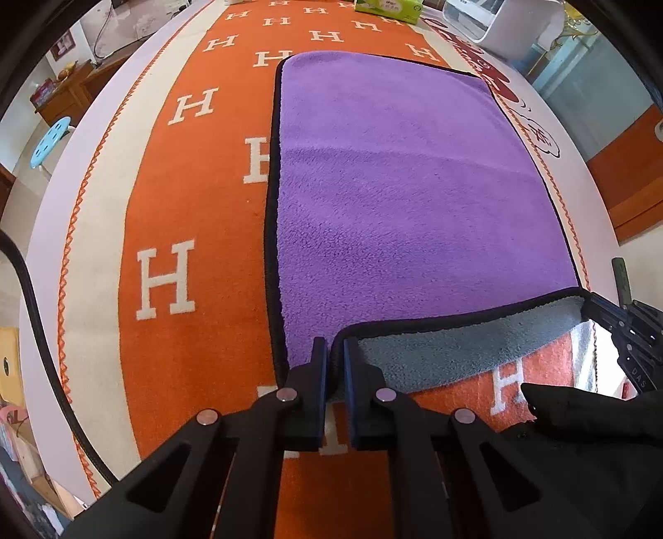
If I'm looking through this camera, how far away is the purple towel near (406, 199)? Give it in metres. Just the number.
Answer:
0.165
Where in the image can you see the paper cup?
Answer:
Not in this picture.
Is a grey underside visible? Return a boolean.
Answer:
True
